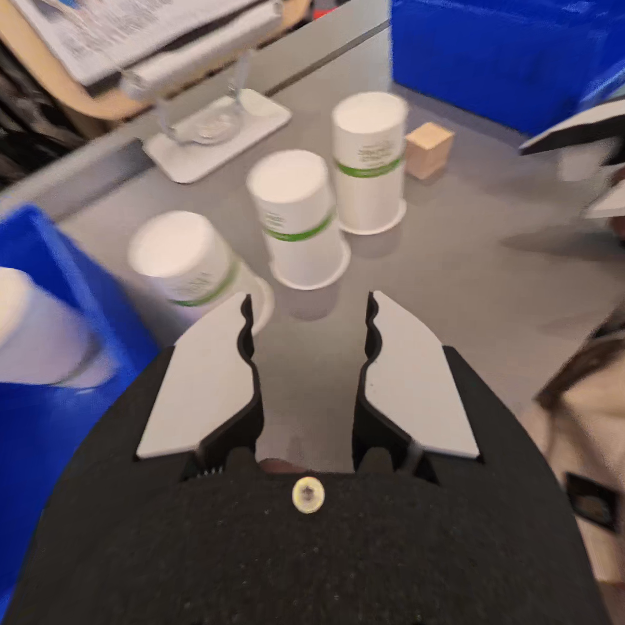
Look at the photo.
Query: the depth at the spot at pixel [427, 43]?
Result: That's 0.361 meters.
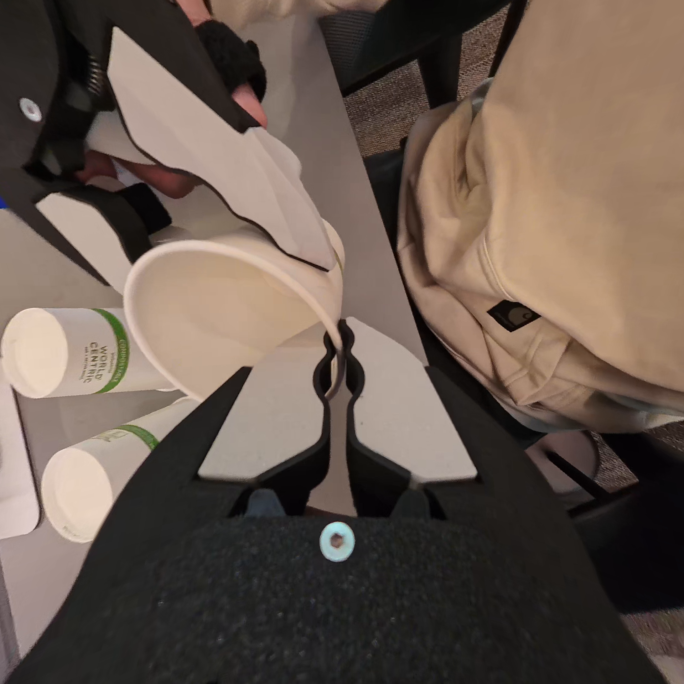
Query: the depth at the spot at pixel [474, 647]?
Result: That's 0.038 meters.
